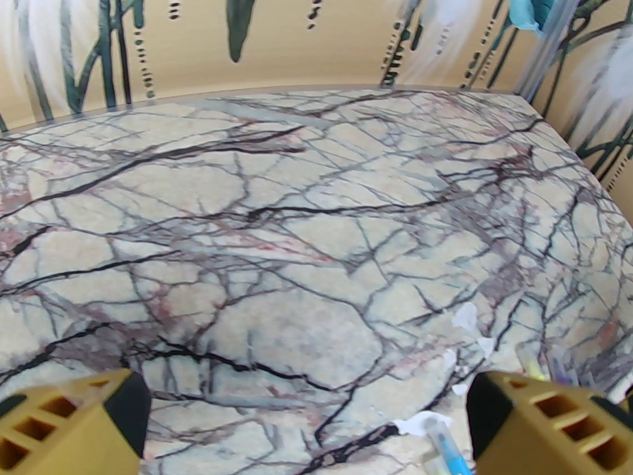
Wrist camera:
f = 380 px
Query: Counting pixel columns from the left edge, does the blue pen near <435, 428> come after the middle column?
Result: yes
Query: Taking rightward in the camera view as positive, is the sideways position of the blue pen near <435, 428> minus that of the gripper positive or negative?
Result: positive
